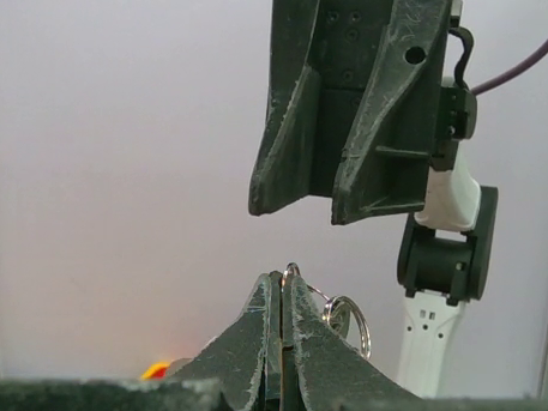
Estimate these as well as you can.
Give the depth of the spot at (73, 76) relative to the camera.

About 88.8cm.

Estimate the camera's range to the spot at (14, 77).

About 90.4cm.

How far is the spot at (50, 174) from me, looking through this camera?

About 92.9cm.

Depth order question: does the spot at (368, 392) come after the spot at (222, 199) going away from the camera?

Nope.

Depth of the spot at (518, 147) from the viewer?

About 77.3cm.

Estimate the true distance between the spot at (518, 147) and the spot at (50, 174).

About 78.0cm.

